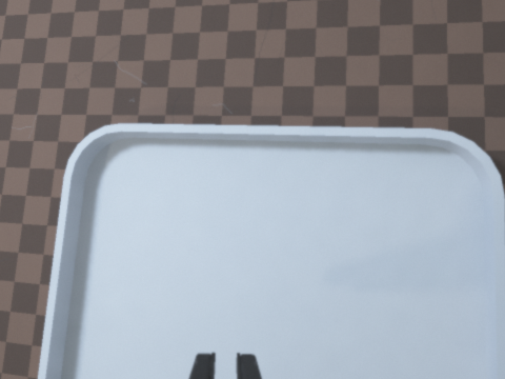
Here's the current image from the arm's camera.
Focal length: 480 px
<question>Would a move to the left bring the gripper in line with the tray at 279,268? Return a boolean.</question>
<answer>False</answer>
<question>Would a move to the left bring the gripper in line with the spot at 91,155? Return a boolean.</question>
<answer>True</answer>
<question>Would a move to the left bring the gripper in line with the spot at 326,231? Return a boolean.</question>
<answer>False</answer>
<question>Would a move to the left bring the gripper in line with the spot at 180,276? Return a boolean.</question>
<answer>True</answer>
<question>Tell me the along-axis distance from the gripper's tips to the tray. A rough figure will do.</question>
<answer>39 millimeters</answer>
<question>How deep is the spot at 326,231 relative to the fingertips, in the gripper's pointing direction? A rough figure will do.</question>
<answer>41 millimeters</answer>
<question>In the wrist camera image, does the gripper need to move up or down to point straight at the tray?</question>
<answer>Up</answer>
